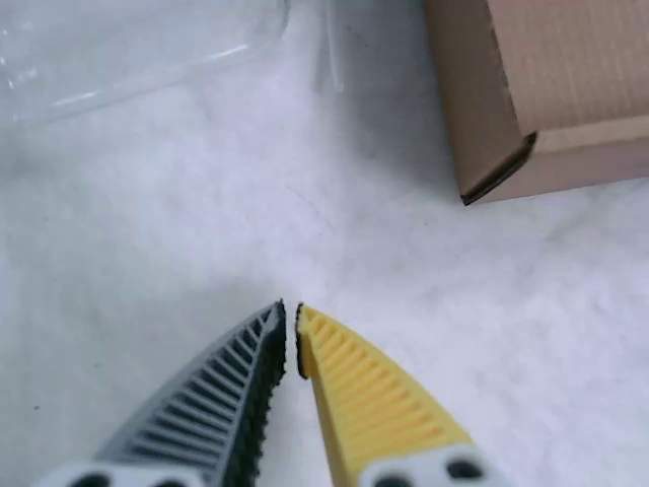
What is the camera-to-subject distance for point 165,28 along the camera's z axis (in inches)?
6.47

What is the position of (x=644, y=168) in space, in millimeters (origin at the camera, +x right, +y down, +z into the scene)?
(90, -21, 129)

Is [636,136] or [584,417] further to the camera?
[584,417]

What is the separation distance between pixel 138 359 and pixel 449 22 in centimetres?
13.9

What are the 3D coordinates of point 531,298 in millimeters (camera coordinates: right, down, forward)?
(64, 17, 143)

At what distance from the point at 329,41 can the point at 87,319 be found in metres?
0.125

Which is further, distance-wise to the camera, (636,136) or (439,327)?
(439,327)

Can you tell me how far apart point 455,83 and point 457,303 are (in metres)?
0.066

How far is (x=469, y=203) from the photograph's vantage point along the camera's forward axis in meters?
0.141

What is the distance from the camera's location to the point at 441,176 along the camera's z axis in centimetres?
15.1

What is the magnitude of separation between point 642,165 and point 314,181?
0.306ft

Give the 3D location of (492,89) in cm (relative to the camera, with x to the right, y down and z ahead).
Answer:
(3.7, -3.4, 10.2)

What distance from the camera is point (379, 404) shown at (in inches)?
3.60

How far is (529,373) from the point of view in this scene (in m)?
0.140

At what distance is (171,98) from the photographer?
160 millimetres

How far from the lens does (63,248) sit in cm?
15.6

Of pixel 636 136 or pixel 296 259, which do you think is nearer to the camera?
pixel 636 136

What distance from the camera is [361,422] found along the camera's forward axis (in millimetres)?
87

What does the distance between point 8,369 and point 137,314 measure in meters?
0.047

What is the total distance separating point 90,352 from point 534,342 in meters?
0.141

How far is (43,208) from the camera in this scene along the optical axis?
0.518 ft
